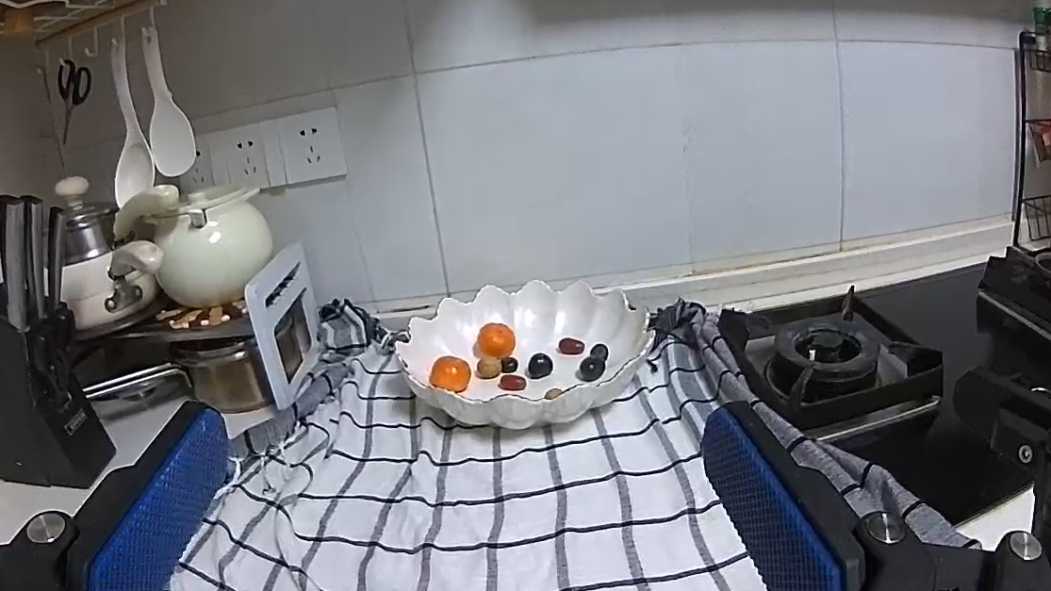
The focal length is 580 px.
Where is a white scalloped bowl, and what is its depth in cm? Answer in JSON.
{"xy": [614, 331], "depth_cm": 66.9}
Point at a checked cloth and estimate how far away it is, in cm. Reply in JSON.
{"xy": [472, 562], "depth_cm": 39.2}
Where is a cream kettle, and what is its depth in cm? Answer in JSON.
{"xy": [213, 246], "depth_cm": 62.2}
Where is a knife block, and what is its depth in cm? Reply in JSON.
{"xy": [34, 402], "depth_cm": 46.4}
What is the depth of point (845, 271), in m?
0.726
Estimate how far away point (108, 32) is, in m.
0.605
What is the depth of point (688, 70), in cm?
68.2
